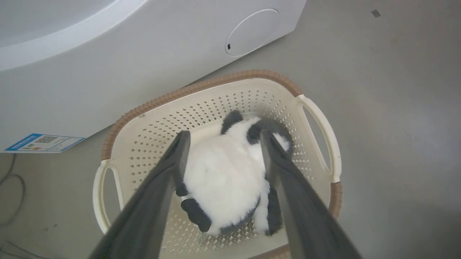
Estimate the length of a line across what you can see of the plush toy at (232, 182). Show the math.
Actual size ≈ 21.4 cm
Opposite edges: (225, 233), (243, 113)
Apparent size = sqrt((243 - 225)^2 + (233 - 113)^2) = 121 px
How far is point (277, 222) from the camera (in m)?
0.250
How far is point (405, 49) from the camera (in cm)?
37.4
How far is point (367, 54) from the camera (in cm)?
38.3
